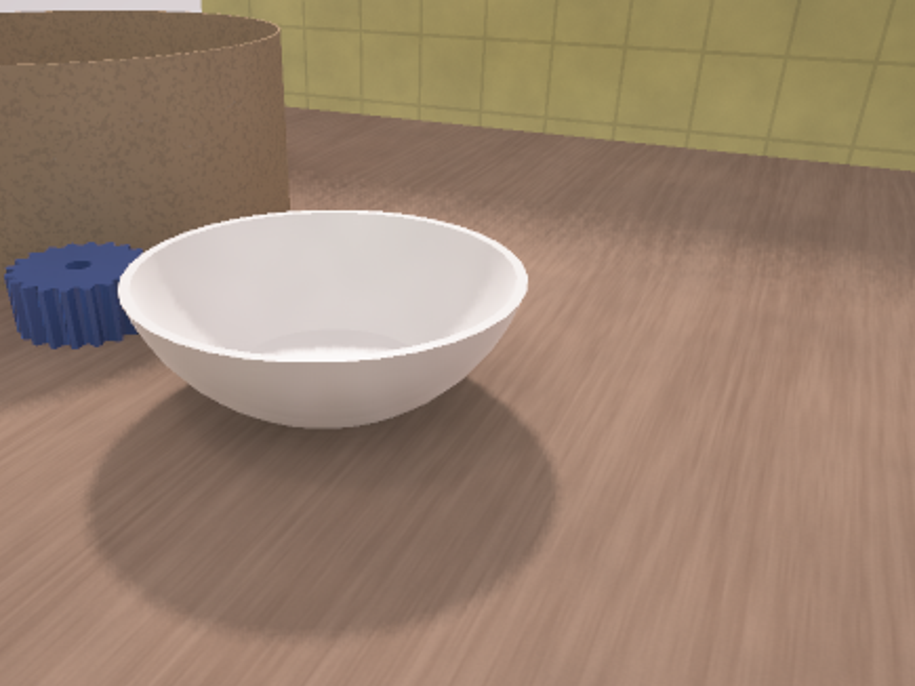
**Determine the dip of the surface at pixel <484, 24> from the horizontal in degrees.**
90°

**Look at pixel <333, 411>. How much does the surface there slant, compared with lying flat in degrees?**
52°

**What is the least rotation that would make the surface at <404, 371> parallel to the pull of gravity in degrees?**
22°

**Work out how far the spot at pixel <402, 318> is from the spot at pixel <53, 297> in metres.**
0.12 m

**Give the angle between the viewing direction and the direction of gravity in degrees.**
64°

